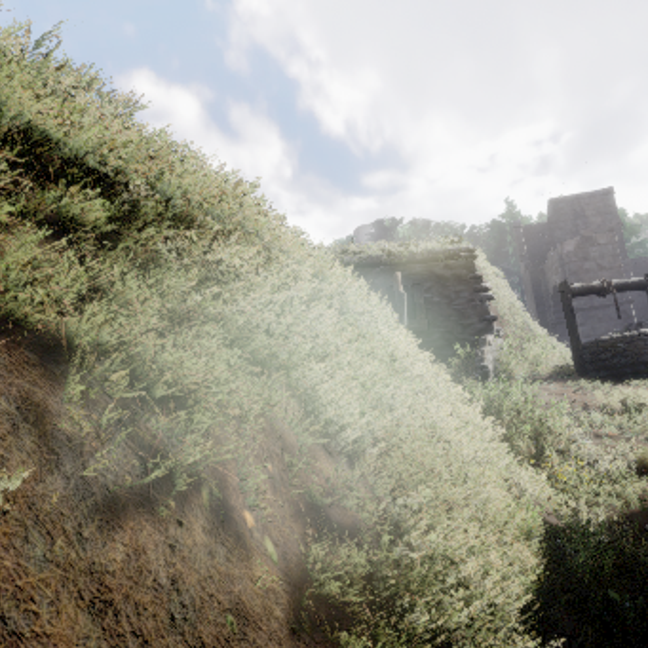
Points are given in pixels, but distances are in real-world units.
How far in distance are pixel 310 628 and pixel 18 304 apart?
1323 mm

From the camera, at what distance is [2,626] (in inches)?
55.5

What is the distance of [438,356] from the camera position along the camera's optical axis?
14.3 m

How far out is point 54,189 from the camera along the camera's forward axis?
2.19 meters

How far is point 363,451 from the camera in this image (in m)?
2.77

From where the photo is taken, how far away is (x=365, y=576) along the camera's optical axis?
7.53ft

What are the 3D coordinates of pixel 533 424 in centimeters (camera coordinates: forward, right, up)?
(686, 243, -115)

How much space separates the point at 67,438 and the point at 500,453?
4.01 metres

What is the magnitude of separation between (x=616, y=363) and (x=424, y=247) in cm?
531

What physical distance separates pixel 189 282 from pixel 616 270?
29.7 meters

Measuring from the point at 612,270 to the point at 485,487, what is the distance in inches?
1093

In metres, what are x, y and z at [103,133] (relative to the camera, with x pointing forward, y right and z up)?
(2.46, -0.85, 0.76)

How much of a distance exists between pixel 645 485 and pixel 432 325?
910cm

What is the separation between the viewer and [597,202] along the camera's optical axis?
3537 centimetres

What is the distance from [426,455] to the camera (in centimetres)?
339

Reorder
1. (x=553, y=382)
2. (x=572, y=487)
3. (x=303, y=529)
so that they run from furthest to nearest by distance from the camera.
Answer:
(x=553, y=382), (x=572, y=487), (x=303, y=529)

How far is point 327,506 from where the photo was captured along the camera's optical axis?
2.41m

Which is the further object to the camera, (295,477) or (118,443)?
(295,477)

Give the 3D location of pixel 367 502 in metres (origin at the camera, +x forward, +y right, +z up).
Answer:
(2.43, 0.19, -0.69)

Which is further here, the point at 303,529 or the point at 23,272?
the point at 303,529

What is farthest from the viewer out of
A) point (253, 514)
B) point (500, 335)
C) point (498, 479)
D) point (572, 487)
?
point (500, 335)

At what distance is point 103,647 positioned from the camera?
1545 millimetres
